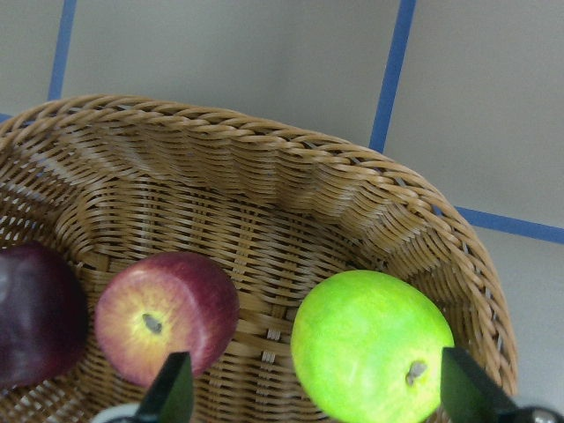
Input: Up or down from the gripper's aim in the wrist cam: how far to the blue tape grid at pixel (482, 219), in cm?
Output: Up: 4.1 centimeters
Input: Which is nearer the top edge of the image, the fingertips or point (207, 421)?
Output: The fingertips
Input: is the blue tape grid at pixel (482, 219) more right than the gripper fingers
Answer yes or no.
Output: Yes
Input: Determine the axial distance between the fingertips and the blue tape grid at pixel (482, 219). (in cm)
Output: 10.6 centimeters
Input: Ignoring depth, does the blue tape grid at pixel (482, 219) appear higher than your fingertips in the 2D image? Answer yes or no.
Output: Yes
